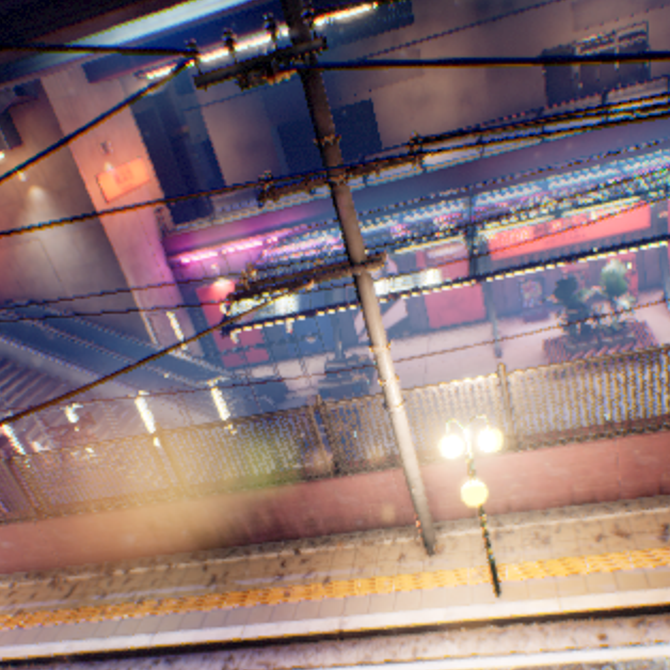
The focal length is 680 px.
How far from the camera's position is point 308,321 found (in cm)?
3400

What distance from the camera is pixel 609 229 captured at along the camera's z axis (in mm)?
30029

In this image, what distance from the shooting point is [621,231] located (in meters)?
30.0

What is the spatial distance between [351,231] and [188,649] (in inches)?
233

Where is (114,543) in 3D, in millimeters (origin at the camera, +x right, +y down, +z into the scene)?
(-3625, 3457, 10884)

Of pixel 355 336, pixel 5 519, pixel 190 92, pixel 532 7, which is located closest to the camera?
pixel 5 519

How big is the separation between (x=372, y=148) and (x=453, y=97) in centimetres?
694

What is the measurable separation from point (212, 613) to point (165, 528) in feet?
6.24

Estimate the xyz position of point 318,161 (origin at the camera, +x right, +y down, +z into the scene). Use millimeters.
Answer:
(-1090, -12370, 54118)

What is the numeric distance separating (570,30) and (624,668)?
47.0m

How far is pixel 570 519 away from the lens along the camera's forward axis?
9031 mm

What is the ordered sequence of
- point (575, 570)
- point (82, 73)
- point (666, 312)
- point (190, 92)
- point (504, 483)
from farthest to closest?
1. point (190, 92)
2. point (82, 73)
3. point (666, 312)
4. point (504, 483)
5. point (575, 570)

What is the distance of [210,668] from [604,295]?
2200 centimetres

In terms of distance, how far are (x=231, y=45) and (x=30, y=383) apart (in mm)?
24146

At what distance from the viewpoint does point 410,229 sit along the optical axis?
31.7m

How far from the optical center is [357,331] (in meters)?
33.8

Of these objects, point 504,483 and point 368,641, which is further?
point 504,483

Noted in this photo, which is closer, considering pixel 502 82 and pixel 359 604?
pixel 359 604

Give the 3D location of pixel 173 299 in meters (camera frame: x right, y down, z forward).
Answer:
(-7.70, -1.40, 33.88)

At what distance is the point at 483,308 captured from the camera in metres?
32.3

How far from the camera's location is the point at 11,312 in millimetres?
29219

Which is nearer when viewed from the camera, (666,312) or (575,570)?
(575,570)

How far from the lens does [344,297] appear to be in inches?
1315
